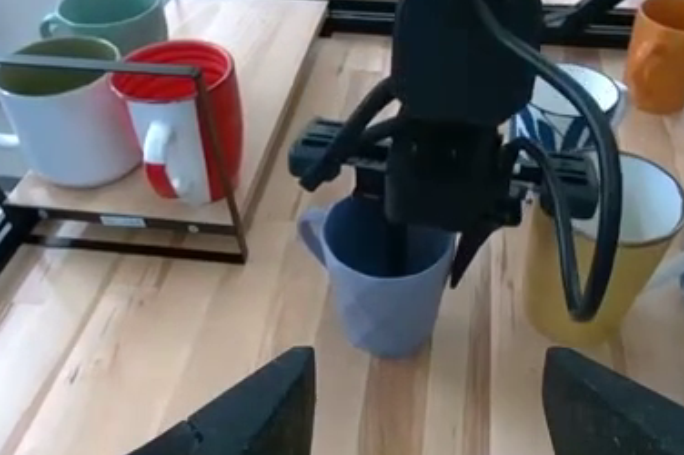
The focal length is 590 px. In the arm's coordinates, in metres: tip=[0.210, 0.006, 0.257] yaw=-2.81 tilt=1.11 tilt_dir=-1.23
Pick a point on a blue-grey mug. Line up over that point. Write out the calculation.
Blue-grey mug: pixel (384, 295)
Going straight down, the gripper lands: below the image
Gap right in the image ≈ -0.013 m
Gap up in the image ≈ 0.184 m
Image right, in the arm's axes = (cos(yaw), sin(yaw)) = (cos(-2.81), sin(-2.81)) = (-0.946, -0.326)
Image up, in the arm's axes = (-sin(yaw), cos(yaw)) = (0.326, -0.946)
Move = gap right * image right + gap up * image up = -0.013 * (-0.946, -0.326) + 0.184 * (0.326, -0.946) = (0.072, -0.170) m
Target = tip + move = (0.210, 0.006) + (0.072, -0.170) = (0.282, -0.164) m
Distance to move = sqrt(0.072^2 + (-0.170)^2) = 0.185 m
Lined up before the move (within 0.02 m)? 0.185 >= 0.02, so no
